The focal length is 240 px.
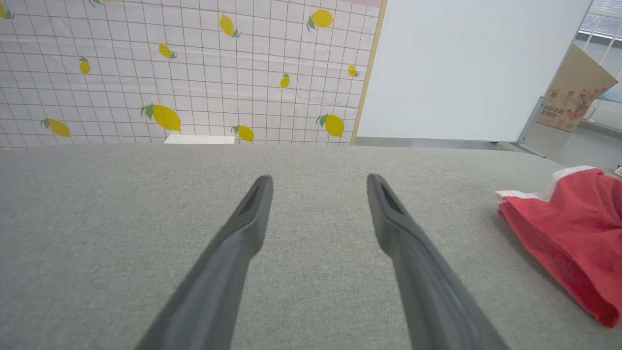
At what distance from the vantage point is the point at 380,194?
9.1cm

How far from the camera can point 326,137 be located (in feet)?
3.048

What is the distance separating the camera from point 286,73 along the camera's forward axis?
77.1 cm

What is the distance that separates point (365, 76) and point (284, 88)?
0.289m

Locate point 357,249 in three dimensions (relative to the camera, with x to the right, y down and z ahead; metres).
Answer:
(0.042, 0.067, 0.217)

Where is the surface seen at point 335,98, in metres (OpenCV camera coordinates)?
(0.090, -0.279, 0.850)

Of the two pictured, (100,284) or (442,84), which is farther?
(442,84)

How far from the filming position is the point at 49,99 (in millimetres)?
674

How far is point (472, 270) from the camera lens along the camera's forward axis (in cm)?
21.5

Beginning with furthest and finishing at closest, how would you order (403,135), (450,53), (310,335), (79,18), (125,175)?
(403,135) > (450,53) > (79,18) > (125,175) > (310,335)

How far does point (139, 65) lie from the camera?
0.675 meters

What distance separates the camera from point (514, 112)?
1257mm

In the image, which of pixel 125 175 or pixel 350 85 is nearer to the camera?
pixel 125 175

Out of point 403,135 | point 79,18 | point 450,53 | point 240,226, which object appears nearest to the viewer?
point 240,226

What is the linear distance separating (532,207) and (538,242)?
41 millimetres

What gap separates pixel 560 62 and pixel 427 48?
0.807 m

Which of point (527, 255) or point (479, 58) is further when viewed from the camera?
point (479, 58)

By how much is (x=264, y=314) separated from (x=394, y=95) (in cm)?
108.5

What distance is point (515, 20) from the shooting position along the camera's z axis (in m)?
0.974

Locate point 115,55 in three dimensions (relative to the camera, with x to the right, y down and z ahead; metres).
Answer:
(-0.562, -0.344, 0.648)

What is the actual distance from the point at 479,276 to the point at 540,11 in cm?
141.8

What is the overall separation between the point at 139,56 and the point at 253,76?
327mm

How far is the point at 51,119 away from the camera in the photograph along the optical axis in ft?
2.317
